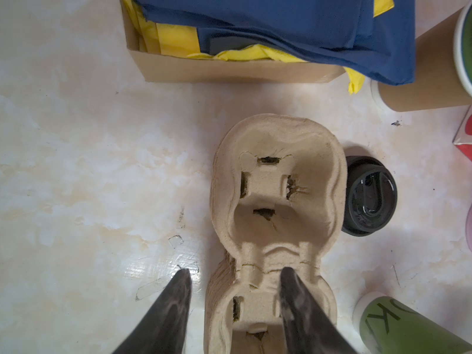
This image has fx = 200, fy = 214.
**If the photo were mistakenly rotated 180 degrees and then flipped left-to-right, which side of centre would the black lid at (370, 204) be on, left or right? Format: JSON**
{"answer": "right"}

**If the robot clears objects from left to right in the image, which does it pick first, the brown pulp cup carrier at (278, 187) or the black lid at (370, 204)? Format: JSON**
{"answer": "the brown pulp cup carrier"}

